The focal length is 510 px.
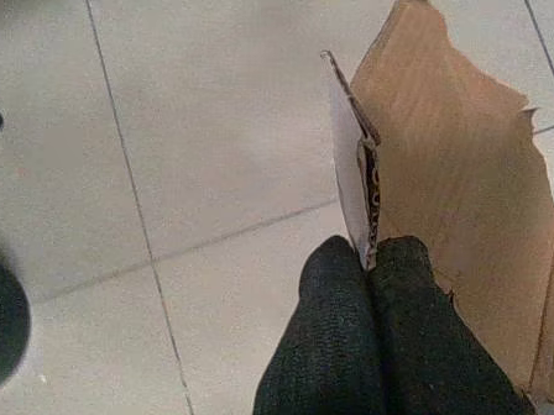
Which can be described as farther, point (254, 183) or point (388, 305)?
point (254, 183)

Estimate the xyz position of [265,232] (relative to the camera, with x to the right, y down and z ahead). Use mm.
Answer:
(-15, 34, 650)

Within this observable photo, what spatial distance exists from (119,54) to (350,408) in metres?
0.779

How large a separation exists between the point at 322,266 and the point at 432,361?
2.6 cm

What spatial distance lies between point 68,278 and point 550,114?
0.681m

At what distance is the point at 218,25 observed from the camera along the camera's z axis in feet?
2.304

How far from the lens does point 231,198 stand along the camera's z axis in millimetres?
675

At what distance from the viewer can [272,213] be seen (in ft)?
2.140

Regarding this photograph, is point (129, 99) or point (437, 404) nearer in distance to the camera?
point (437, 404)

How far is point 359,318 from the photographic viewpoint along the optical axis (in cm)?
6.7

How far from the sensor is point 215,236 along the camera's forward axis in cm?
67.3

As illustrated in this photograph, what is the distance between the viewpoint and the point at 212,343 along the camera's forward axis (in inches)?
25.83

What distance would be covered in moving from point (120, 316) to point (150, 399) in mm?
121

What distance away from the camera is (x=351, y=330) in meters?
0.065

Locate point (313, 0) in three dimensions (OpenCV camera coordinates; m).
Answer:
(0.048, -0.270, 0.660)

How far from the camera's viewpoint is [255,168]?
2.182ft

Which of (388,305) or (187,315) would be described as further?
(187,315)
